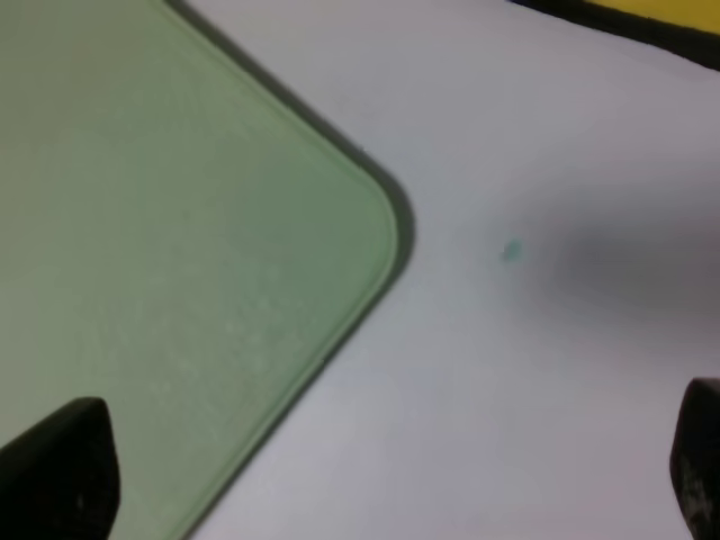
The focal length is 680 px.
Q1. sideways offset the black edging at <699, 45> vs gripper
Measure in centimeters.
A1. It's 13.4 cm to the right.

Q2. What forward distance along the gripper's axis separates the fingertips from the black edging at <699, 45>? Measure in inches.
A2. Estimated 7.6 in.

